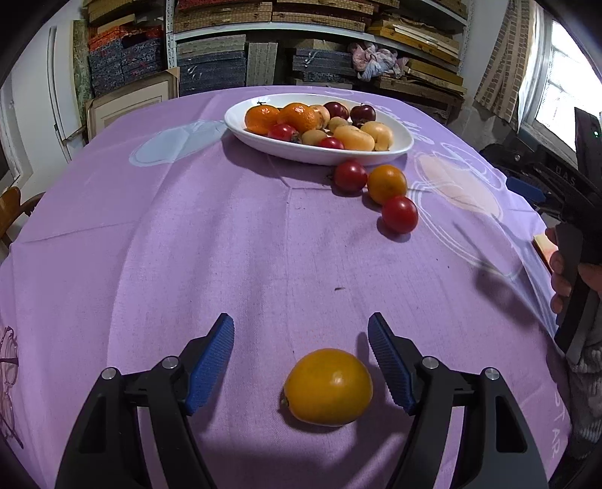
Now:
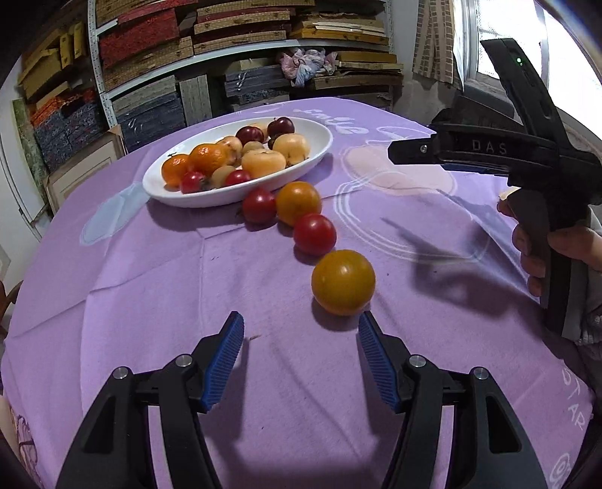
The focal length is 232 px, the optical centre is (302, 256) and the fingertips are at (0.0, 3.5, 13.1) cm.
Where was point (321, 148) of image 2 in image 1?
[405, 144]
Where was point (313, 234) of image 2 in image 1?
[401, 213]
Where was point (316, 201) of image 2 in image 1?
[405, 187]
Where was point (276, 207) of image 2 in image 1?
[367, 181]
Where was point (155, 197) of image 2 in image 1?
[239, 136]
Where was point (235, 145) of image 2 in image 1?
[324, 114]
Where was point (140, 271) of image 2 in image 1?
[211, 201]
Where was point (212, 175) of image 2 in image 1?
[303, 134]
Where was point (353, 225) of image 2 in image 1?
[426, 218]
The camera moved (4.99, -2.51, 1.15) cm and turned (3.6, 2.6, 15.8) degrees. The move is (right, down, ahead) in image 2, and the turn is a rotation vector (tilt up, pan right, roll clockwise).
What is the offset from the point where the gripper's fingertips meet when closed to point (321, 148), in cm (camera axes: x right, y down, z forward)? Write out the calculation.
Match in image 1: (405, 144)
Lens distortion: too large to triangulate
Depth ≈ 24.4 cm
Right of the camera ≈ 2.2 cm
Down from the camera ≈ -12.3 cm
Offset = (right, down, depth) − fingertips = (2.2, -12.3, 24.4) − (0.0, 3.5, 13.1) = (2.2, -15.8, 11.3) cm
If I closed now, would that point be between the fingertips? no
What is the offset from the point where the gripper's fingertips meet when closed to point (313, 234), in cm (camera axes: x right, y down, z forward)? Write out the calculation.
Match in image 1: (401, 213)
Lens distortion: too large to triangulate
Depth ≈ 15.0 cm
Right of the camera = (x − centre x) × depth ÷ focal length = (313 − 302) × 15.0 ÷ 232 = 0.7 cm
Down from the camera = (y − centre y) × depth ÷ focal length = (234 − 256) × 15.0 ÷ 232 = -1.4 cm
Offset = (right, down, depth) − fingertips = (0.7, -1.4, 15.0) − (0.0, 3.5, 13.1) = (0.7, -4.9, 1.9) cm
If I closed now, would that point be between the fingertips? no
